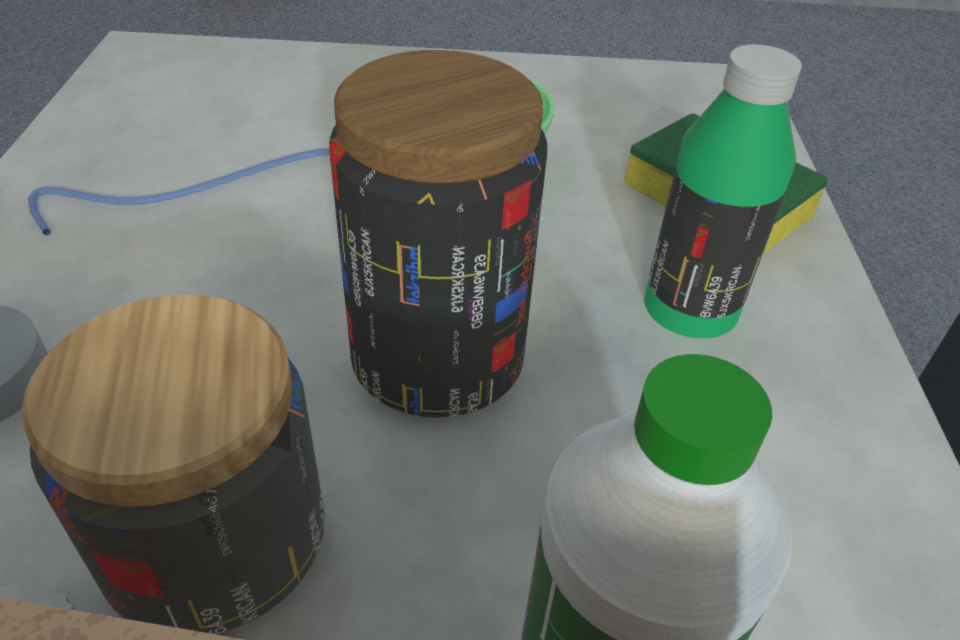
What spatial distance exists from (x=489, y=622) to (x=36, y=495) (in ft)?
0.650

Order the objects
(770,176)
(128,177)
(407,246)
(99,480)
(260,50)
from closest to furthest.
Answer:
(99,480) < (407,246) < (770,176) < (128,177) < (260,50)

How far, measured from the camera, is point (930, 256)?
6.553 feet

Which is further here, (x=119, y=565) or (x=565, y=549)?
(x=119, y=565)

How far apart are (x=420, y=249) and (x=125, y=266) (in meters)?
0.227

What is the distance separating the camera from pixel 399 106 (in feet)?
0.973

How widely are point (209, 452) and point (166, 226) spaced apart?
0.901ft

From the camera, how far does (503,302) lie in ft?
1.096

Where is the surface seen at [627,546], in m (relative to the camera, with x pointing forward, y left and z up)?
(0.198, -0.036, -0.056)

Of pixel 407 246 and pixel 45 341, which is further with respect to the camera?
pixel 45 341

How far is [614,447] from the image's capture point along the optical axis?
8.16 inches

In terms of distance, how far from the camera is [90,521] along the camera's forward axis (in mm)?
242

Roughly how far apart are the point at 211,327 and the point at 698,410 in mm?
170

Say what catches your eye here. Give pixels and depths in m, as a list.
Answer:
- jar [437,225]: 0.293 m

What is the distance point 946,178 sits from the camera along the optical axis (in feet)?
7.417

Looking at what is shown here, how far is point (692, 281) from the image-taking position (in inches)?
15.71

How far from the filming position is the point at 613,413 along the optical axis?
383 millimetres

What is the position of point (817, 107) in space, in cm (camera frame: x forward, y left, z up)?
(253.0, -106.7, 67.2)
